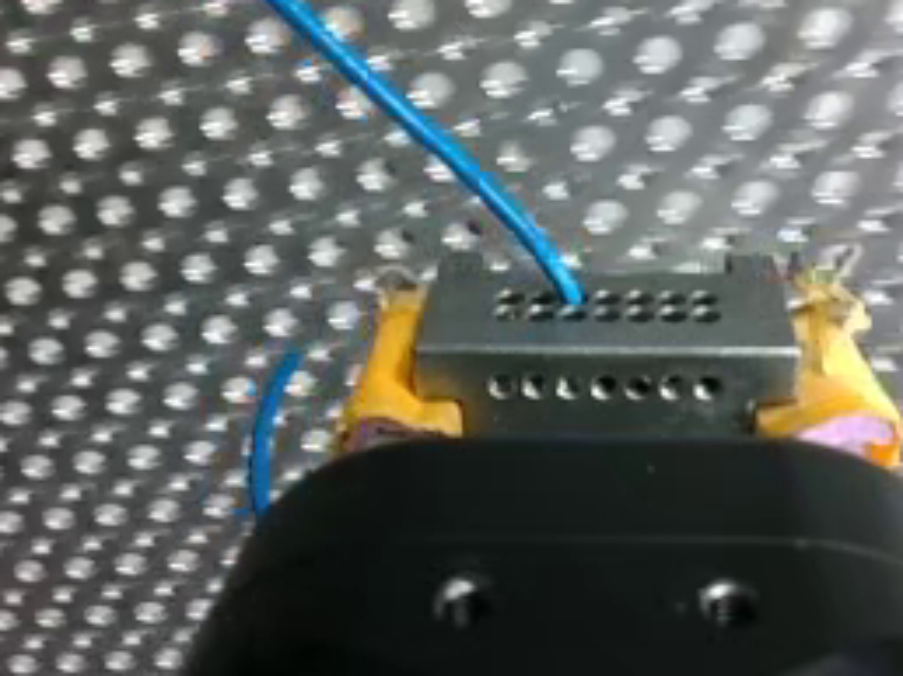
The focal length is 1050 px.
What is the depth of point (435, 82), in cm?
27.1
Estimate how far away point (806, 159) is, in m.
0.27
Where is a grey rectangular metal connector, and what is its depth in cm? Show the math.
Position in the image: (659, 359)
Opposite edges: (418, 346), (796, 346)
Size in pixels = 796 − 418 = 378 px
Physical size ≈ 4.4 cm
Depth = focal length × physical size ÷ size in pixels = 1050 × 4.4 ÷ 378 = 12.2 cm
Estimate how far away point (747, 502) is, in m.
0.09
